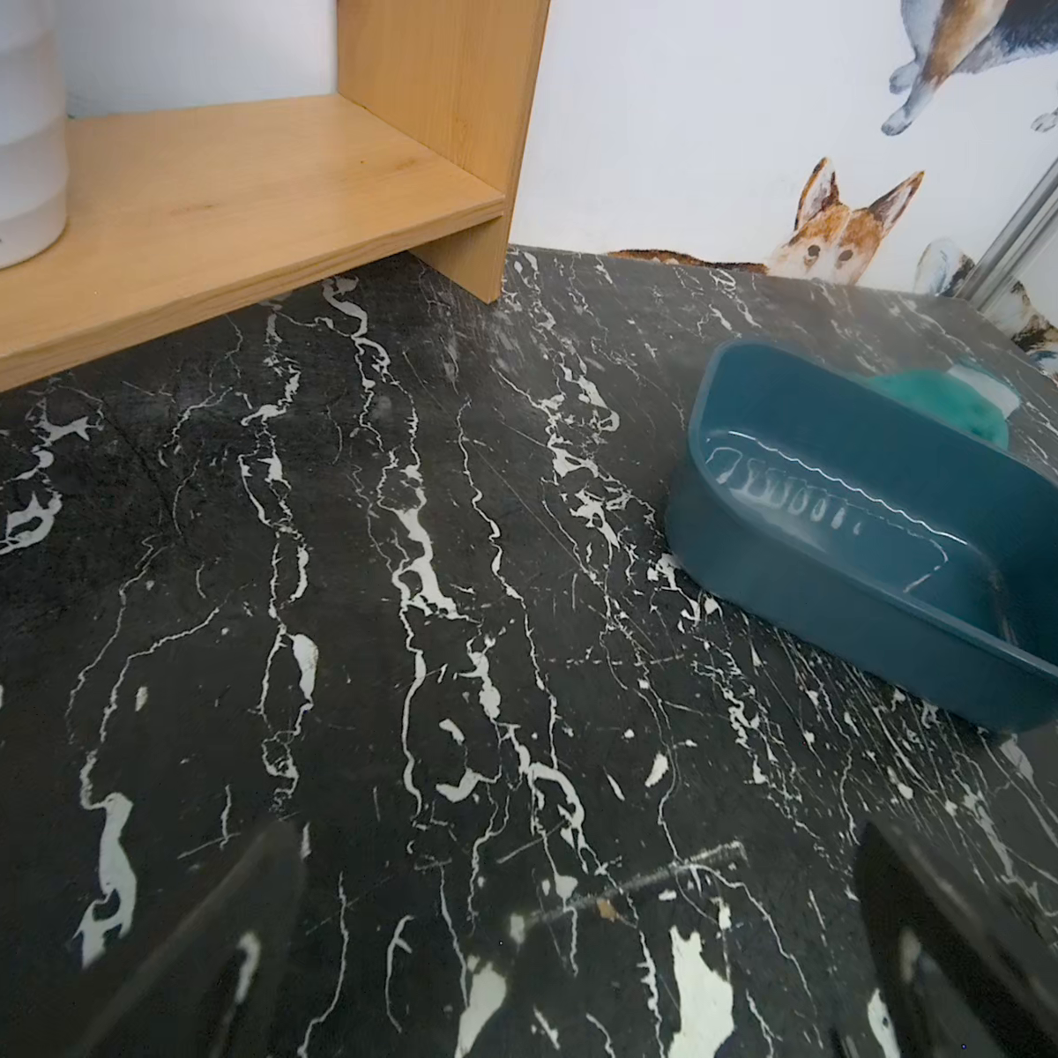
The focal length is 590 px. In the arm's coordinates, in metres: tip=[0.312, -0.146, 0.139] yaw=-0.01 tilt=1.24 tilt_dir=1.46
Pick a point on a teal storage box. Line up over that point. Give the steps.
Teal storage box: at (868, 526)
Where the gripper would land: (467, 978)
Offset right in the picture ≈ 0.229 m
Offset up in the picture ≈ 0.227 m
Picture right, in the arm's axes = (cos(yaw), sin(yaw)) = (cos(-0.01), sin(-0.01)) = (1.000, -0.010)
Picture up, in the arm's axes = (-sin(yaw), cos(yaw)) = (0.010, 1.000)
Move = offset right × picture right + offset up × picture up = 0.229 × (1.000, -0.010) + 0.227 × (0.010, 1.000) = (0.231, 0.225) m
New position = tip + move = (0.312, -0.146) + (0.231, 0.225) = (0.543, 0.079) m
Distance to move = √(0.231² + 0.225²) = 0.322 m
Lined up before the move (within 0.02 m)? 0.322 ≥ 0.02, so no
